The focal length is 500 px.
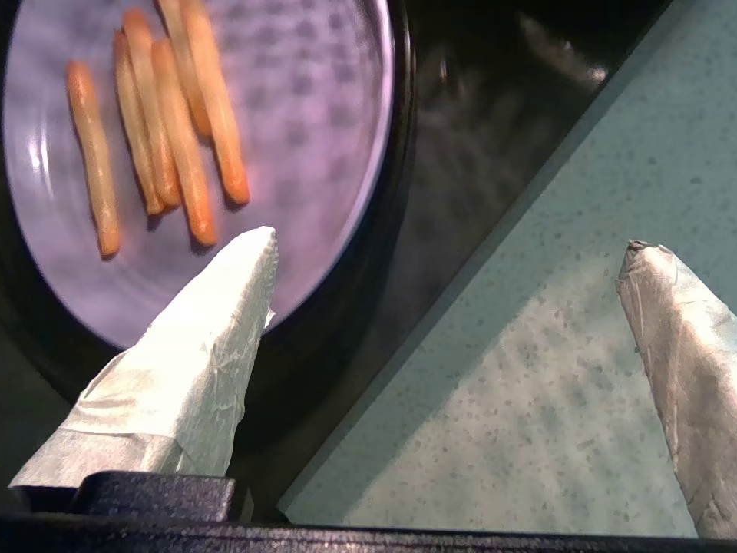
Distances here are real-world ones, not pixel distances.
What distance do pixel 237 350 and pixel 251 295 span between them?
13mm

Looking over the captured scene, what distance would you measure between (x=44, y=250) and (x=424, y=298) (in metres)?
0.18

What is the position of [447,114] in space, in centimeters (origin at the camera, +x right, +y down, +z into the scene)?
(3.1, -6.3, 19.0)

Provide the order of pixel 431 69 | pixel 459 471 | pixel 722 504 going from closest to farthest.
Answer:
pixel 722 504
pixel 431 69
pixel 459 471

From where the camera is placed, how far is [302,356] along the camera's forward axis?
0.730ft

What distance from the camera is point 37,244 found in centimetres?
24.0

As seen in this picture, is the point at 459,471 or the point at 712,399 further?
the point at 459,471

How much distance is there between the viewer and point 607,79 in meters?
0.17

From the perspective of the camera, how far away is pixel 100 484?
0.06m

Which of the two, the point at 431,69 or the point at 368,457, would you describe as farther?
the point at 368,457

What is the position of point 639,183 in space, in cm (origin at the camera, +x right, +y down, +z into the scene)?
(12.0, -4.1, 21.0)

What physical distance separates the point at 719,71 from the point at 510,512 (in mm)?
223

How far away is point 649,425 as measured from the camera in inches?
8.34

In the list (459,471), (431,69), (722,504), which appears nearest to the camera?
(722,504)

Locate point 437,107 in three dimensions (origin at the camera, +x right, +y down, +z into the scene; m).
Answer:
(0.027, -0.066, 0.191)

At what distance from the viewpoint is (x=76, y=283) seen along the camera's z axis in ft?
0.78

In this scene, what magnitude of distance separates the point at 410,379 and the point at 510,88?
0.15 meters

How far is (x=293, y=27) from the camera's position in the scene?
0.20 m

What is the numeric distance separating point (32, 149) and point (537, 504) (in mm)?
300

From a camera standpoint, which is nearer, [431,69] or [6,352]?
[431,69]

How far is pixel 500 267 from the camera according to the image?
0.24 metres

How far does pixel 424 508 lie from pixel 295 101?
21.2 centimetres

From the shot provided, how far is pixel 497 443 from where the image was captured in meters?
0.24
